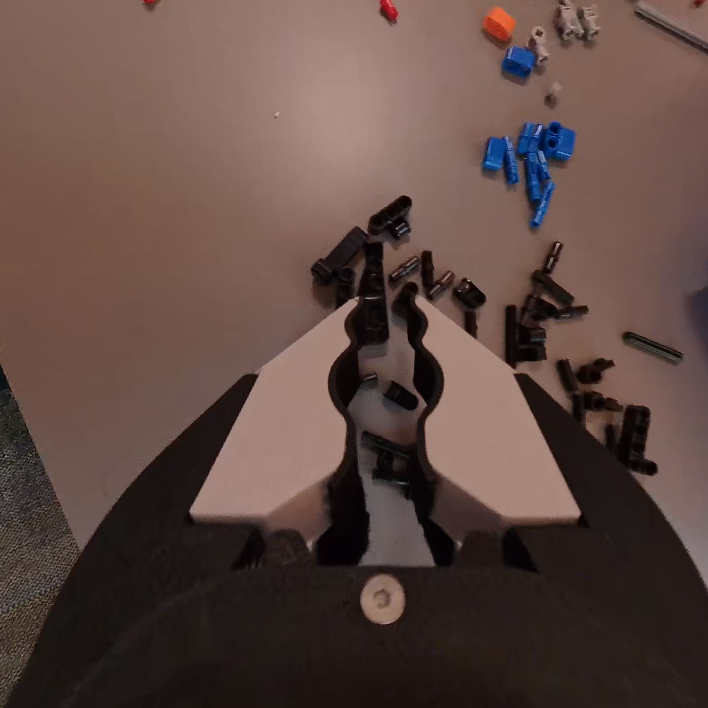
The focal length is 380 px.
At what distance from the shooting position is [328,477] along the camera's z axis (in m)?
0.071

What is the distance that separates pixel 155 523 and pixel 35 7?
0.240 m

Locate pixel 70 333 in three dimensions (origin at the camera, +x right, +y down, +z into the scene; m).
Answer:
(-0.117, -0.009, 0.170)

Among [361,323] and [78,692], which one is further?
[361,323]

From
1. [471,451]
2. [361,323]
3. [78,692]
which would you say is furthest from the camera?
[361,323]

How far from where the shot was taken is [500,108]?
18.5cm

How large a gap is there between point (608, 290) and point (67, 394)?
253 millimetres

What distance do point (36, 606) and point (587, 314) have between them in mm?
1171

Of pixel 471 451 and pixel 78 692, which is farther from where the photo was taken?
pixel 471 451

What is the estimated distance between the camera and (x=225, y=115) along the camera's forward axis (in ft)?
0.585

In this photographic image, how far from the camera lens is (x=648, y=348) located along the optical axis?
0.177 metres

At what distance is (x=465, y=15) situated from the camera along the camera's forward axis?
186 millimetres

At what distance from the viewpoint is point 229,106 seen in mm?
179

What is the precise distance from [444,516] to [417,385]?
0.045 metres

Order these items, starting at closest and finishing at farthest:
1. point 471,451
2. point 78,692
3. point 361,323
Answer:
point 78,692 → point 471,451 → point 361,323

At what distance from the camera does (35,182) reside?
0.173 meters

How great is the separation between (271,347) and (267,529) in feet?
0.378

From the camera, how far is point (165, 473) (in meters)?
0.074

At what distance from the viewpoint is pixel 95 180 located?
17.4 centimetres

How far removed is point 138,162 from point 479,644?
20.9 centimetres

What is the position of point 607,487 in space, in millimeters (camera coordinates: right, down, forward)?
(46, 24, 65)

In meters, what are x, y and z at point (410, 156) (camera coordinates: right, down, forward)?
(0.029, -0.098, 0.181)
